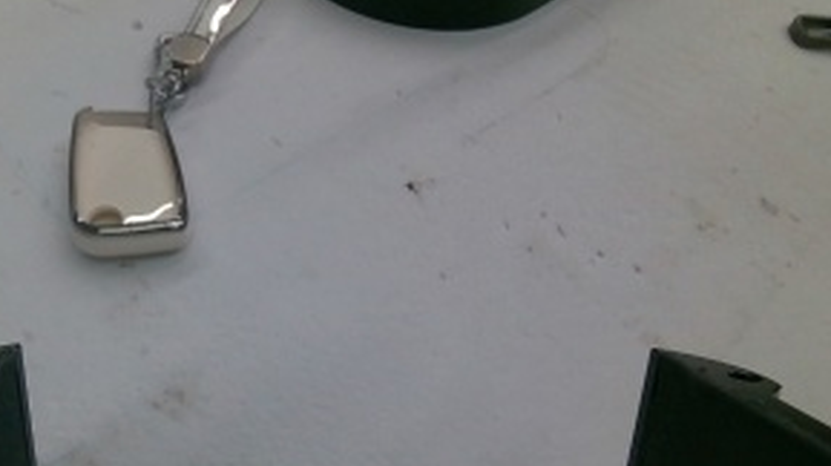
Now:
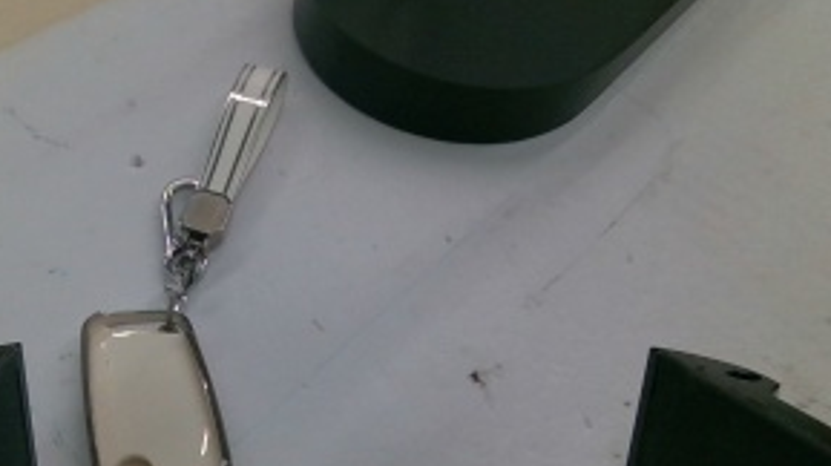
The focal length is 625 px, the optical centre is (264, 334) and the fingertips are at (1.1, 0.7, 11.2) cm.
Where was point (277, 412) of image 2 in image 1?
[235, 199]
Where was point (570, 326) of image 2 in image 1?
[500, 158]
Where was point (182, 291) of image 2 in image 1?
[163, 100]
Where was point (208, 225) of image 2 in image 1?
[189, 57]
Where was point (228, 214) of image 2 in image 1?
[207, 52]
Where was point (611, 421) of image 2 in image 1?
[527, 227]
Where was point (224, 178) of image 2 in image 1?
[207, 26]
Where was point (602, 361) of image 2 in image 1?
[527, 183]
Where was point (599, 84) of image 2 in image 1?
out of view
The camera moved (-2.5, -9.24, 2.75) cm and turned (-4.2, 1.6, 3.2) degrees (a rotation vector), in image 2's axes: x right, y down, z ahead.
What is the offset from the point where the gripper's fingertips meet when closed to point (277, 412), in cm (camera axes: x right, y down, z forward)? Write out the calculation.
Match in image 1: (235, 199)
Lens distortion: small
Without the rotation = (235, 199) rotated by (4.2, -1.6, -3.2) degrees = (208, 152)
Disparity in y = 152 - 412 = -260 px
Pixels from centre = 152 - 334 = -182 px
Depth = (focal length × move down - pixels from centre × move ahead) / disparity = (625 × (-9.24) - (-182) × 2.75) / (-260) = (-5775 - (-500.5)) / (-260) = -5274.5 / (-260) = 20.3 cm
Right of the camera = (x - centre x) × depth / focal length = (277 - 264) × 20.3 / 625 = 0.4 cm
Down from the camera = (y - centre y) × depth / focal length = (412 - 334) × 20.3 / 625 = 2.5 cm
From the fingertips = (right, down, depth) - fingertips = (0.4, 2.5, 20.3) - (1.1, 0.7, 11.2) = (-0.7, 1.8, 9.1) cm
Between the fingers? no
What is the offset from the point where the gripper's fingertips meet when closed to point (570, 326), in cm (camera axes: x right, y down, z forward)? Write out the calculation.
Match in image 1: (500, 158)
Lens distortion: small
Without the rotation = (500, 158) rotated by (4.2, -1.6, -3.2) degrees = (474, 97)
Disparity in y = 97 - 326 = -229 px
Pixels from centre = 97 - 334 = -237 px
Depth = (focal length × move down - pixels from centre × move ahead) / disparity = (625 × (-9.24) - (-237) × 2.75) / (-229) = (-5775 - (-651.75)) / (-229) = -5123.25 / (-229) = 22.4 cm
Right of the camera = (x - centre x) × depth / focal length = (570 - 264) × 22.4 / 625 = 11.0 cm
Down from the camera = (y - centre y) × depth / focal length = (326 - 334) × 22.4 / 625 = -0.3 cm
From the fingertips = (right, down, depth) - fingertips = (11.0, -0.3, 22.4) - (1.1, 0.7, 11.2) = (9.9, -1.0, 11.2) cm
Between the fingers? no
